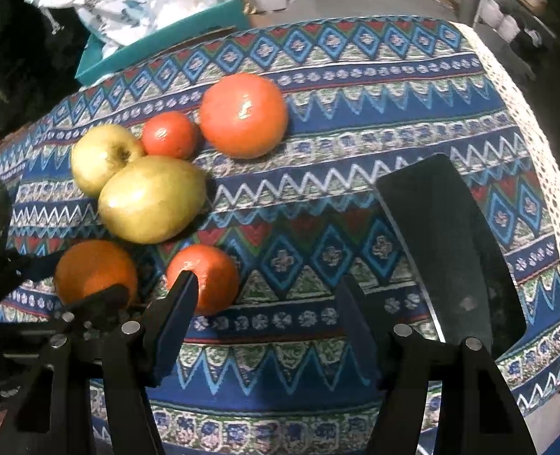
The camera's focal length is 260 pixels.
The camera is separated from pixel (428, 264) by 5.9 inches.
From pixel (157, 210) to pixel (445, 238) it is 7.5 inches.
Pixel (406, 122) appears at a camera distance of 7.6 inches.
The distance from pixel (428, 264) to pixel (243, 55) is 9.8 inches.
Of pixel (243, 55) and pixel (89, 286), the one nearer the lens is pixel (89, 286).
